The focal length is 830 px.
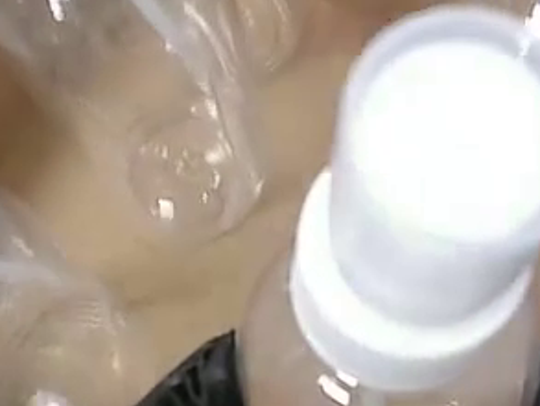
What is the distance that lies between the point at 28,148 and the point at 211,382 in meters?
0.167

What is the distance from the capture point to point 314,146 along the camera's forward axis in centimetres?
26.5

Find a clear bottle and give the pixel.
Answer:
(400, 401)

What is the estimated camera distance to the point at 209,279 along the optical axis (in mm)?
249

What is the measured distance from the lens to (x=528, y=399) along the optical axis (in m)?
0.114

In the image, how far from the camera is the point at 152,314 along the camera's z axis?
0.245 m

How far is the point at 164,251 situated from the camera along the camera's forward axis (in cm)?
25.3

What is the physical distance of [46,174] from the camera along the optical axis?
10.52 inches

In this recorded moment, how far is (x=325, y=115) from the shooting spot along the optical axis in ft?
0.883

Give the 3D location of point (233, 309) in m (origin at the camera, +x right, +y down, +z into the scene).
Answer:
(-0.010, 0.031, 0.243)

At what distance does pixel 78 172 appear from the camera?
0.267 meters

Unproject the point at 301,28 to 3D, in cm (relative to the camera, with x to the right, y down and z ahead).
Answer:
(1.1, -5.8, 27.9)
